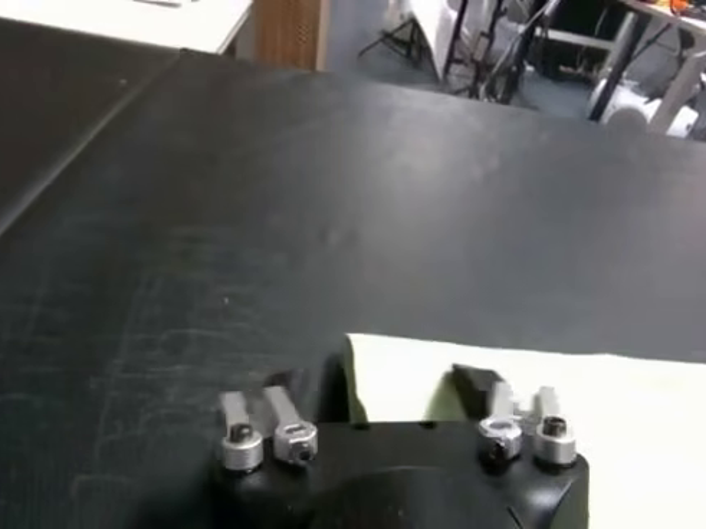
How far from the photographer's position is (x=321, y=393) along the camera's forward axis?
0.23 metres

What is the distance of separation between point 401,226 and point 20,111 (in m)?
0.31

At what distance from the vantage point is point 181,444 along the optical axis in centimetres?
19.6

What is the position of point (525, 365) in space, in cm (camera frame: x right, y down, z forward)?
(9.7, 5.7, 26.3)

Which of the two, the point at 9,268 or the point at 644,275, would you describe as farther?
the point at 644,275

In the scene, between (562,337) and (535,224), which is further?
(535,224)

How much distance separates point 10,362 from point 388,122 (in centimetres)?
36.8

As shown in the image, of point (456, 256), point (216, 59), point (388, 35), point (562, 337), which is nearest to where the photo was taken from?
point (562, 337)

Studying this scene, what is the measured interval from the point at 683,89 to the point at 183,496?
1943 mm

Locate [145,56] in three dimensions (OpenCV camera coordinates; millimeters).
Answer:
(-215, -216, 494)

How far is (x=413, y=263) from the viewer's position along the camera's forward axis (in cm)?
31.3

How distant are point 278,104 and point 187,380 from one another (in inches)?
12.61

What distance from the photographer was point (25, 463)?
0.18 meters

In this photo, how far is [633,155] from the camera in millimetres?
517

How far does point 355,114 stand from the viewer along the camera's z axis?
47.3 cm

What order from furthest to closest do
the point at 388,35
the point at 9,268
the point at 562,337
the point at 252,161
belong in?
the point at 388,35
the point at 252,161
the point at 562,337
the point at 9,268

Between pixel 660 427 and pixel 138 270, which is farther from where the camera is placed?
pixel 138 270

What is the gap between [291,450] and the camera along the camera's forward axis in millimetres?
155

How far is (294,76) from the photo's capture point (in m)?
0.52

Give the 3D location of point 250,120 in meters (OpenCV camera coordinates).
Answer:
(-0.091, -0.130, 0.426)

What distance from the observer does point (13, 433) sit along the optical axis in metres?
0.19

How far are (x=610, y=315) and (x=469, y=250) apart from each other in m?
0.10

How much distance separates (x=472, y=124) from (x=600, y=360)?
1.054 ft
